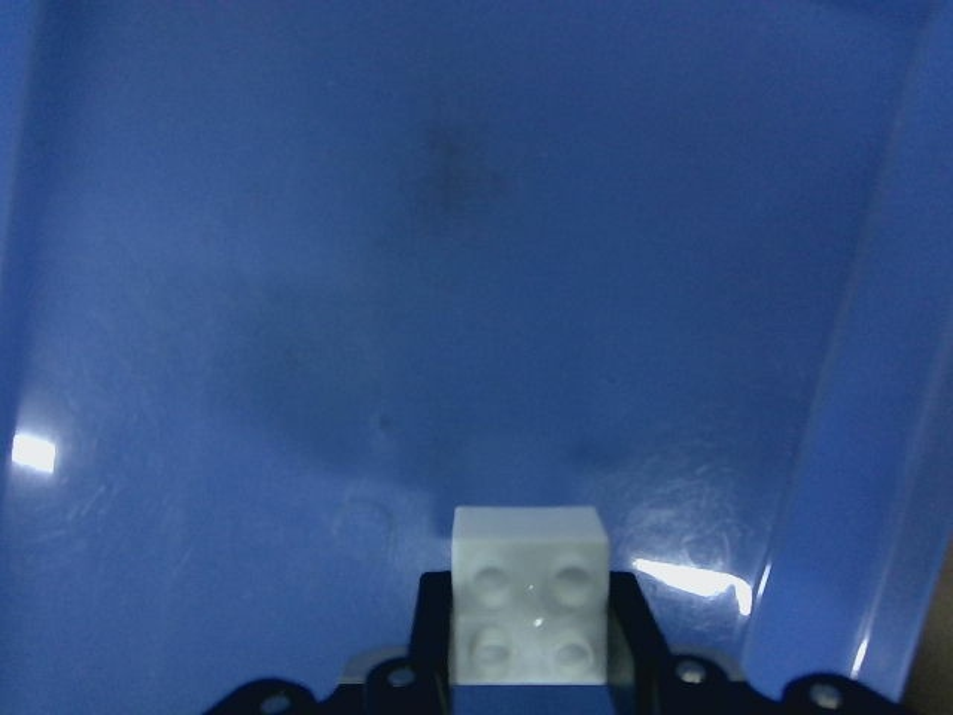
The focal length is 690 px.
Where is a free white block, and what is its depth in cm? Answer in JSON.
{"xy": [530, 565], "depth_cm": 13.9}
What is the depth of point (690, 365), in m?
0.183
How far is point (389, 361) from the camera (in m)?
0.186
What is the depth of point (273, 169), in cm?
18.1
